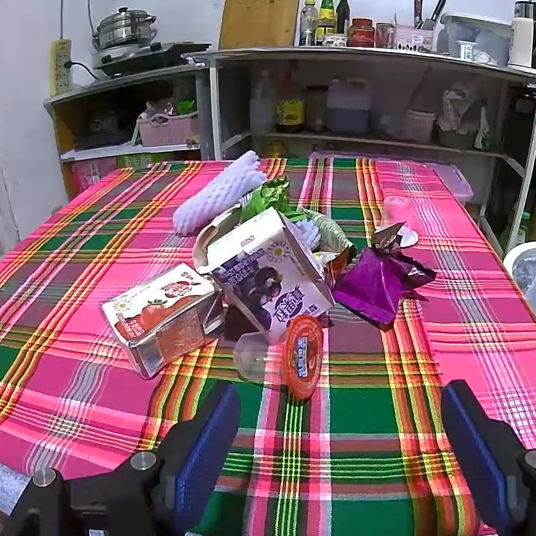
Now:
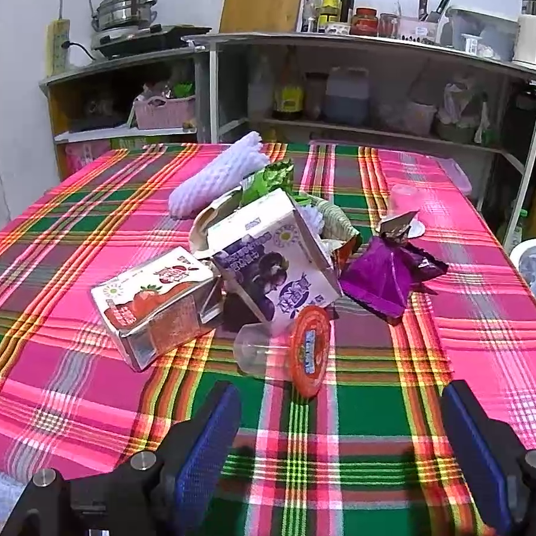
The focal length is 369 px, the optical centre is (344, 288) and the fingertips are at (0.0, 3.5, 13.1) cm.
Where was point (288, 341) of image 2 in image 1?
[282, 348]
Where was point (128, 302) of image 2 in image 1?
[136, 316]
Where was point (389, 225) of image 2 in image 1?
[378, 237]
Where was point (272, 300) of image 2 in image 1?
[268, 310]
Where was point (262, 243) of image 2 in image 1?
[257, 258]
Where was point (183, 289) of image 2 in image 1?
[187, 303]
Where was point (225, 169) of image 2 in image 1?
[225, 187]
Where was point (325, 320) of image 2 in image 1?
[317, 328]
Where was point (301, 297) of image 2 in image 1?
[295, 307]
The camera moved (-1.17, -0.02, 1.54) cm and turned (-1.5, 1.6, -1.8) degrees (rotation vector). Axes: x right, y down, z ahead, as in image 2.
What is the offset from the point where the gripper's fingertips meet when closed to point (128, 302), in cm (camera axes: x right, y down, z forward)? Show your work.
Same point in image 1: (136, 316)
Lens distortion: too large to triangulate
Depth ≈ 18.9 cm
Right of the camera ≈ -12.6 cm
Down from the camera ≈ 0.8 cm
Offset = (right, down, depth) - fingertips = (-12.6, 0.8, 18.9) - (0.0, 3.5, 13.1) = (-12.6, -2.7, 5.8) cm
Would closing now pinch that exact spot? no
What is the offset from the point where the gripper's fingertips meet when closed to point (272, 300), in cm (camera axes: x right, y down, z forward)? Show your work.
Same point in image 1: (268, 310)
Lens distortion: small
Without the rotation = (268, 310) rotated by (1.5, -1.6, 1.8) degrees = (257, 298)
Shift in x = 257 - 272 = -15 px
Pixels from centre = 257 - 344 = -87 px
Depth = (focal length × move right - pixels from centre × move ahead) / shift = (369 × (-1.17) - (-87) × 1.54) / (-15) = (-431.73 - (-133.98)) / (-15) = -297.75 / (-15) = 19.9 cm
Right of the camera = (x - centre x) × depth / focal length = (272 - 344) × 19.9 / 369 = -3.9 cm
Down from the camera = (y - centre y) × depth / focal length = (300 - 288) × 19.9 / 369 = 0.6 cm
Offset = (right, down, depth) - fingertips = (-3.9, 0.6, 19.9) - (0.0, 3.5, 13.1) = (-3.9, -2.9, 6.8) cm
Would closing now pinch that exact spot? no
